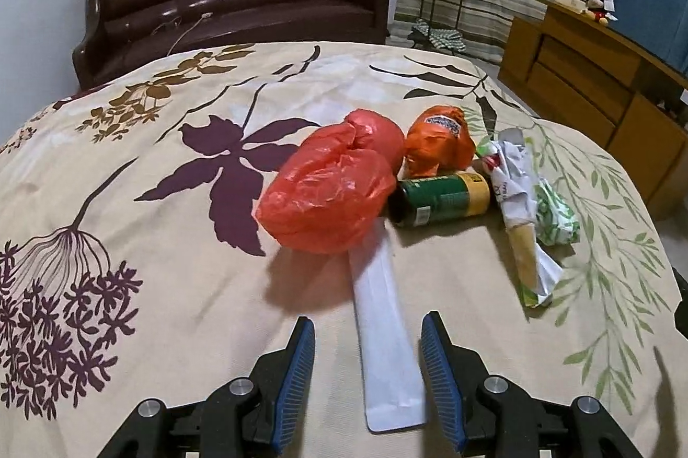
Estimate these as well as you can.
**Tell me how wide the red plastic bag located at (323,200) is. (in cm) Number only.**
4.2

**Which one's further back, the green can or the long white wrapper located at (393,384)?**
green can

